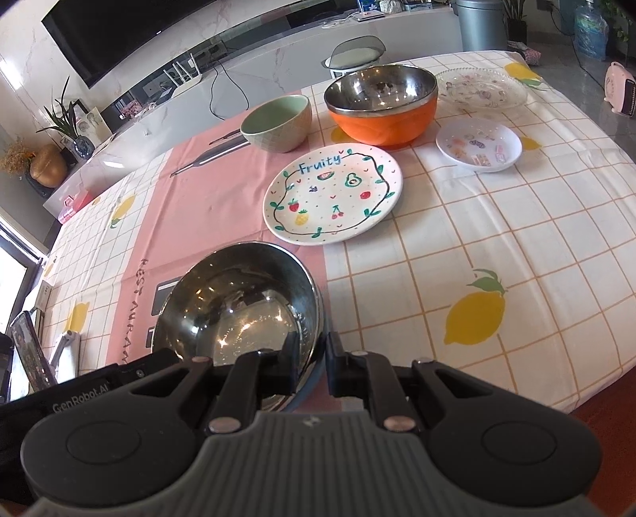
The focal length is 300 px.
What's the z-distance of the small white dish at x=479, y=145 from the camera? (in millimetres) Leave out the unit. 261
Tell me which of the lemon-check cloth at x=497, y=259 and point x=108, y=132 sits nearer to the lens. lemon-check cloth at x=497, y=259
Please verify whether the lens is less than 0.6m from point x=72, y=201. no
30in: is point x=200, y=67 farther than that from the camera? yes
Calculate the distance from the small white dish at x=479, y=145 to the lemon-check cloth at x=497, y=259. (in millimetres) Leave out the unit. 140
